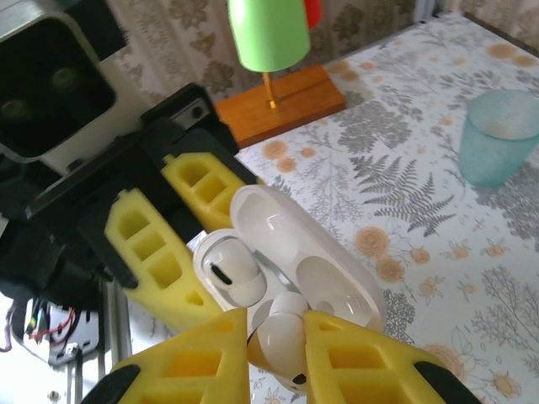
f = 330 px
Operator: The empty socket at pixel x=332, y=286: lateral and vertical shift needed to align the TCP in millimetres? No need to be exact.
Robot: 18 to the right; 4 up
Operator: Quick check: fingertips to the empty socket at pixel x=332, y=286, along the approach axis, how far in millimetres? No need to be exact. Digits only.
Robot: 13
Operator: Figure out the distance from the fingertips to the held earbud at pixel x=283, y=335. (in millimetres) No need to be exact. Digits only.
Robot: 10
